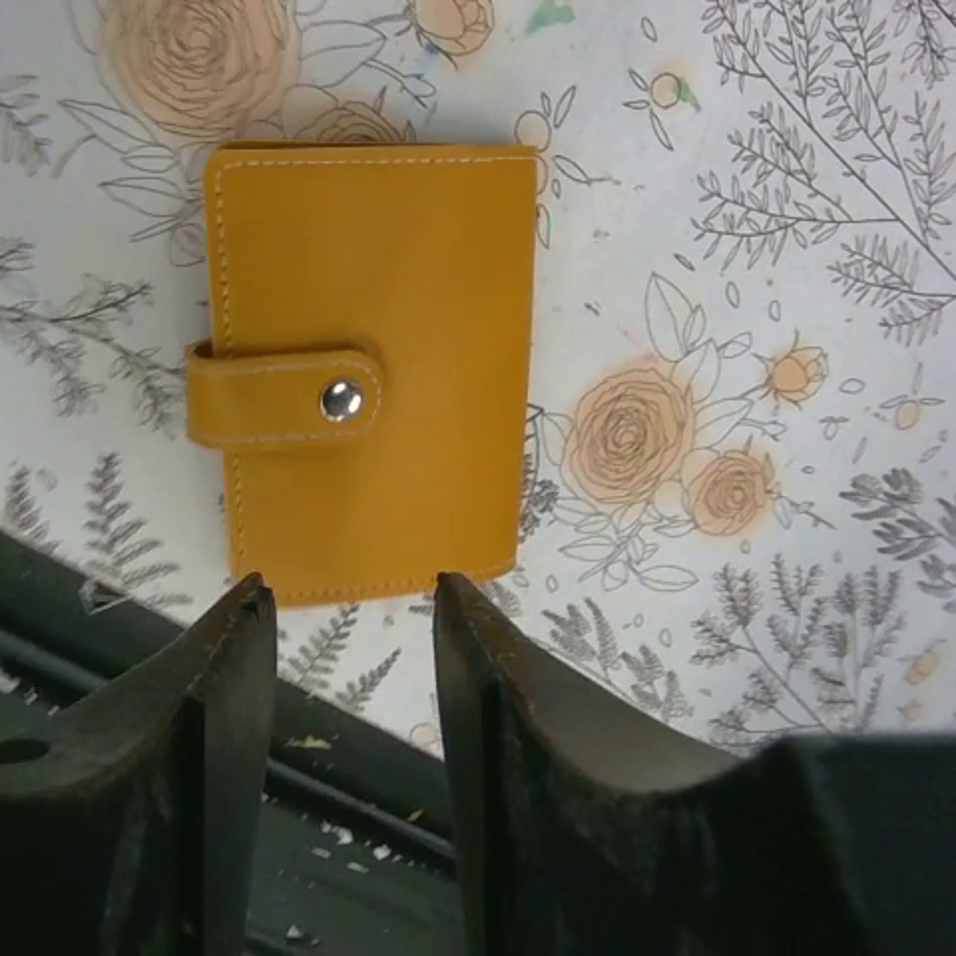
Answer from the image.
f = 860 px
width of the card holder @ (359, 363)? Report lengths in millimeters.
Maybe 80 mm.

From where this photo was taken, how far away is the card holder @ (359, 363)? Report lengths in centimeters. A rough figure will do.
Close to 19 cm.

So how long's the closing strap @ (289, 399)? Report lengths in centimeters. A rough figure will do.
It comes to about 4 cm.

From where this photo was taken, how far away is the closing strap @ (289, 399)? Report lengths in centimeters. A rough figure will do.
19 cm.

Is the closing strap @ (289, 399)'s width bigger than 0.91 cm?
yes

